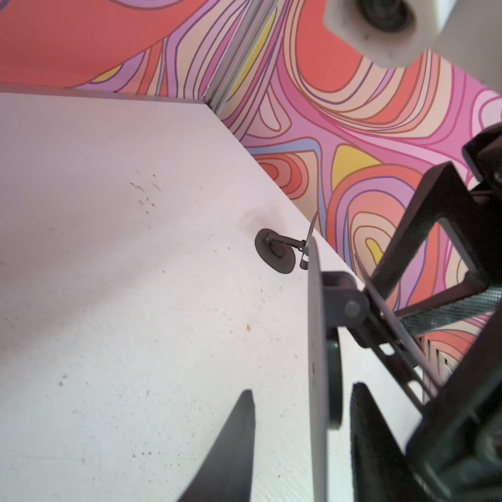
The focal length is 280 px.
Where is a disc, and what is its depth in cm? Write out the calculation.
Position in the image: (276, 253)
Endpoints: (256, 235), (293, 268)
Size in pixels = sqrt((293 - 256)^2 + (268 - 235)^2) = 50 px
Actual size ≈ 8.3 cm
Depth = focal length * actual size / size in pixels = 280 * 8.3 / 50 = 46.5 cm
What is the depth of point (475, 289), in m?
0.131
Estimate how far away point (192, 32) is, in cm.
51.1
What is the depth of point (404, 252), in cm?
13.0
